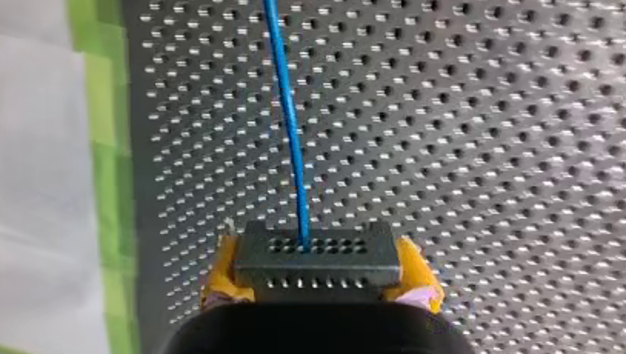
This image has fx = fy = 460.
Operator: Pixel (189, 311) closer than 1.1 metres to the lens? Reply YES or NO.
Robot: YES
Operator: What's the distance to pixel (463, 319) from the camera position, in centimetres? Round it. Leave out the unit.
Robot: 42
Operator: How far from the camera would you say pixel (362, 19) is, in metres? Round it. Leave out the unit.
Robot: 0.32
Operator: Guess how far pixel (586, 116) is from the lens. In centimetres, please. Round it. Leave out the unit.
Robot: 32
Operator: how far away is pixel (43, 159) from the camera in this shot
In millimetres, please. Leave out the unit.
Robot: 461
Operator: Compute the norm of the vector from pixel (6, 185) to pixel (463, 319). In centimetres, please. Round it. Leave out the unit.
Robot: 49
